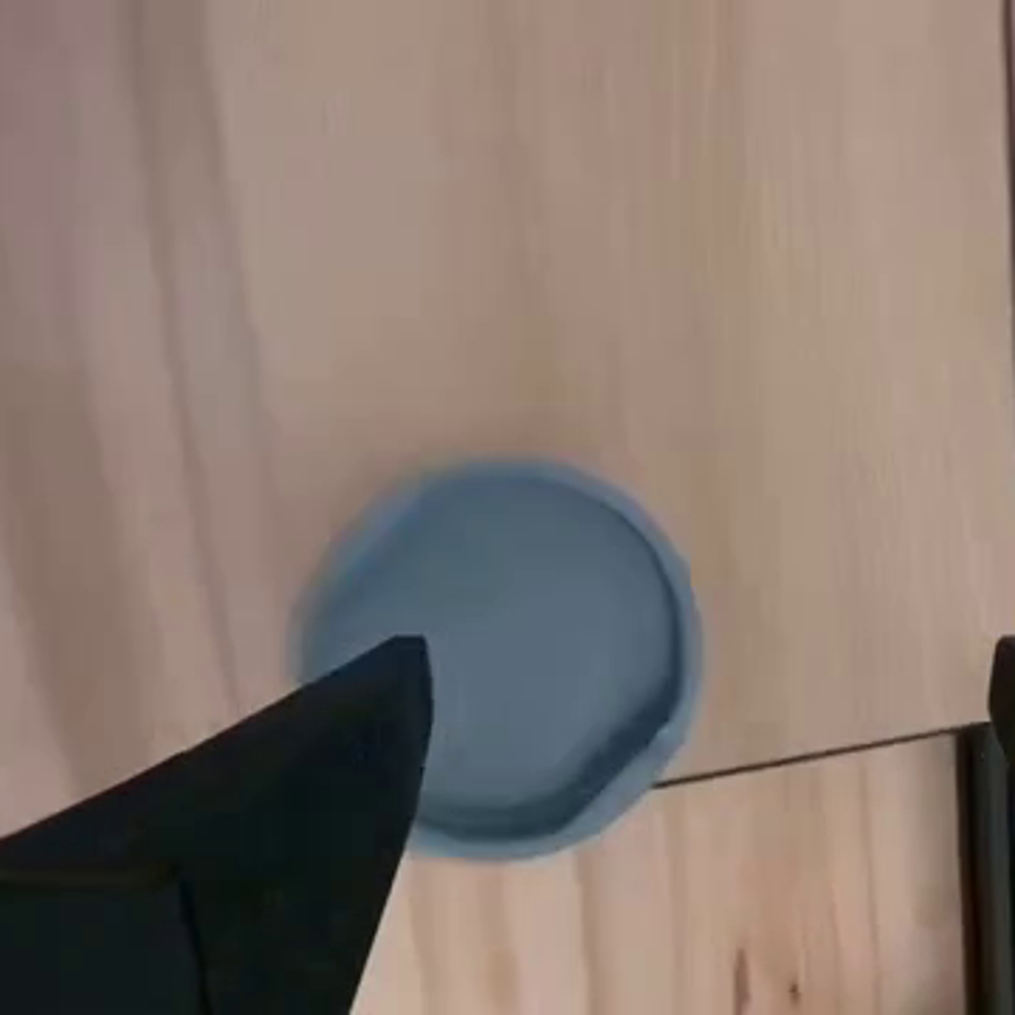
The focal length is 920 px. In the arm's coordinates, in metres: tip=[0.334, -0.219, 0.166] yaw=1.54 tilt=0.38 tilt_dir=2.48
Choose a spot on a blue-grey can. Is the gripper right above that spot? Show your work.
Blue-grey can: pixel (497, 655)
Going straight down, the gripper lands at: (646, 612)
Gap right in the picture ≈ -0.024 m
Gap up in the picture ≈ -0.006 m
Picture right, in the arm's axes = (cos(yaw), sin(yaw)) = (cos(1.54), sin(1.54)) = (0.031, 1.000)
Picture up, in the arm's axes = (-sin(yaw), cos(yaw)) = (-1.000, 0.031)
Move = gap right · picture right + gap up · picture up = -0.024 · (0.031, 1.000) + (-0.006) · (-1.000, 0.031) = (0.005, -0.024) m
Goal = tip + move = (0.334, -0.219) + (0.005, -0.024) = (0.339, -0.243) m
Distance to move = √(0.005² + (-0.024)²) = 0.025 m
Lined up (within 0.02 m)? 0.025 ≥ 0.02, so no
